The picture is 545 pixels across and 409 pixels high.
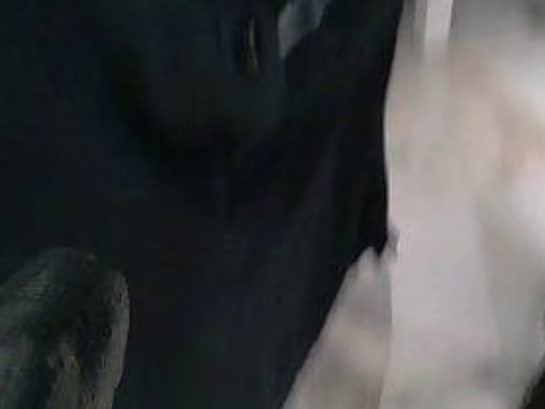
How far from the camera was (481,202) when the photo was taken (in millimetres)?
988

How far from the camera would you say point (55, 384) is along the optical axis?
0.070 meters

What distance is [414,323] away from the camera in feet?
2.918

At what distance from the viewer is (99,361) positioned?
84 mm

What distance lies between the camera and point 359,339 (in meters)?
0.884
